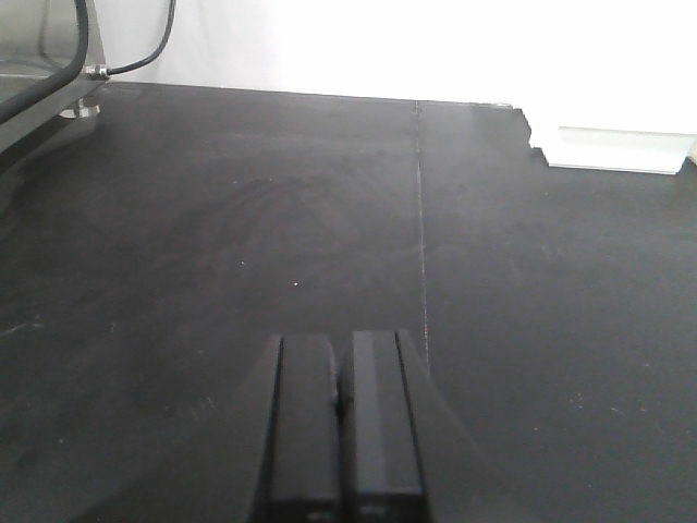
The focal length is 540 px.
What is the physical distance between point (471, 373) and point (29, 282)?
307mm

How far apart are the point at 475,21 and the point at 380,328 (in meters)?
0.515

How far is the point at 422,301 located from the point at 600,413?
0.127 m

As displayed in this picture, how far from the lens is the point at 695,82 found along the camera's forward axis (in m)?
0.598

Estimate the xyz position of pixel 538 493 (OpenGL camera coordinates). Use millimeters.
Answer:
(95, -121, -257)

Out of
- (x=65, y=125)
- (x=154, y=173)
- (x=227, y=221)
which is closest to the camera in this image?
(x=227, y=221)

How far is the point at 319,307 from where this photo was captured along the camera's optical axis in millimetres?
367

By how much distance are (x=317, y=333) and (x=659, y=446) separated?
19.7 centimetres

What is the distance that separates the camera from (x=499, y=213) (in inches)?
19.04

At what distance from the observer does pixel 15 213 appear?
462 mm

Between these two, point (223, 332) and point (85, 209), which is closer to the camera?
point (223, 332)

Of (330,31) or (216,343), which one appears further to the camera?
(330,31)

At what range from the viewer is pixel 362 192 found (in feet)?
1.686

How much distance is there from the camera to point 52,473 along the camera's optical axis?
0.258m

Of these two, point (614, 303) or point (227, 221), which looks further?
point (227, 221)

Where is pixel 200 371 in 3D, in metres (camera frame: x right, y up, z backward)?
(-0.080, -0.078, -0.316)

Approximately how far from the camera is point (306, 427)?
3.28 inches

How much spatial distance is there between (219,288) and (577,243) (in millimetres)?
290

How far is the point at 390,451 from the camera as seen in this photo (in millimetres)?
77

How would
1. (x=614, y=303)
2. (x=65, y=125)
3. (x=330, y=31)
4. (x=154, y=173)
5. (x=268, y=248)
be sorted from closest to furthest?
(x=614, y=303)
(x=268, y=248)
(x=154, y=173)
(x=65, y=125)
(x=330, y=31)

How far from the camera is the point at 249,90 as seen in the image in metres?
0.764

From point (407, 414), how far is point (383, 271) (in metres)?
0.319

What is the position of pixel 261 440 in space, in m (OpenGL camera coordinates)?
(-0.011, -0.029, -0.077)
